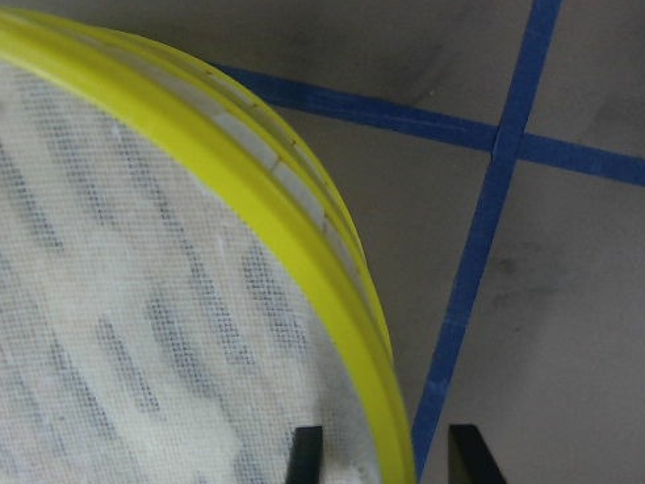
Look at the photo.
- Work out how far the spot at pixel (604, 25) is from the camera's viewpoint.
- It's 21cm away.
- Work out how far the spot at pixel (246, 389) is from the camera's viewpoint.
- It's 15cm away.
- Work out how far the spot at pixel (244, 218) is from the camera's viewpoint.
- It's 11cm away.
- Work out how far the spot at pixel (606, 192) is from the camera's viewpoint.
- It's 23cm away.
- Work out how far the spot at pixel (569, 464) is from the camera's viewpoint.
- It's 26cm away.
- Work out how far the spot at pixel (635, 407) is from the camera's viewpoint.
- It's 25cm away.
